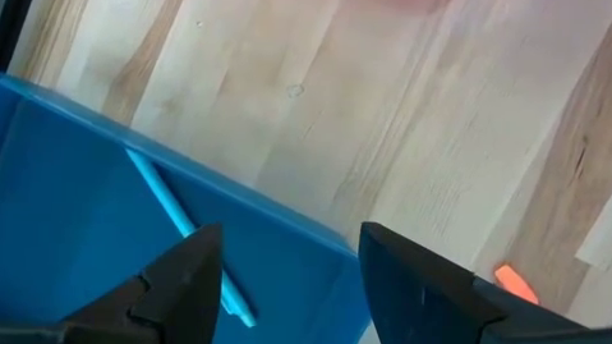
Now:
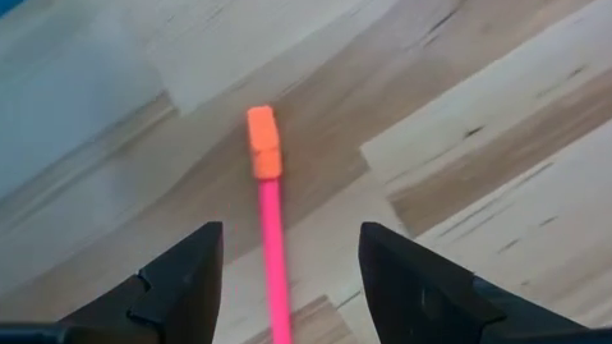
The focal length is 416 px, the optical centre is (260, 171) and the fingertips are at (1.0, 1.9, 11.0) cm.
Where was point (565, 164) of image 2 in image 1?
out of view
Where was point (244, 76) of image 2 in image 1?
[479, 250]
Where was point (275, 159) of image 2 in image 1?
[529, 293]
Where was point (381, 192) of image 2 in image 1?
[609, 275]
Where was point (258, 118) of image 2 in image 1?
[504, 274]
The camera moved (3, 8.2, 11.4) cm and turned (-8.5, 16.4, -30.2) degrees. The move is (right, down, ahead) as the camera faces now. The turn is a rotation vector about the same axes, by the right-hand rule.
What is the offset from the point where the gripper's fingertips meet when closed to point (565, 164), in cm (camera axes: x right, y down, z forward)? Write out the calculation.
In image 1: out of view, so can't triangulate
Depth: about 15.9 cm
Right of the camera = (x - centre x) * depth / focal length = (565 - 260) * 15.9 / 416 = 11.7 cm
Down from the camera = (y - centre y) * depth / focal length = (164 - 171) * 15.9 / 416 = -0.3 cm
Offset = (right, down, depth) - fingertips = (11.7, -0.3, 15.9) - (1.0, 1.9, 11.0) = (10.7, -2.2, 4.9) cm
Would closing now pinch that exact spot? no
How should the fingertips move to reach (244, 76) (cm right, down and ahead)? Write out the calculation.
In image 1: (479, 250)
Lens distortion: small
Without the rotation = (479, 250) rotated by (8.5, -16.4, 30.2) degrees = (299, 245)
Disparity in y = 245 - 76 = 169 px
Pixels from centre = 245 - 171 = 74 px
Depth = (focal length * move down - pixels from centre * move ahead) / disparity = (416 * 8.2 - 74 * 11.4) / 169 = (3411.2 - 843.6) / 169 = 2567.6 / 169 = 15.2 cm
Right of the camera = (x - centre x) * depth / focal length = (244 - 260) * 15.2 / 416 = -0.6 cm
Down from the camera = (y - centre y) * depth / focal length = (76 - 171) * 15.2 / 416 = -3.5 cm
Offset = (right, down, depth) - fingertips = (-0.6, -3.5, 15.2) - (1.0, 1.9, 11.0) = (-1.6, -5.4, 4.2) cm
Would closing now pinch that exact spot? no
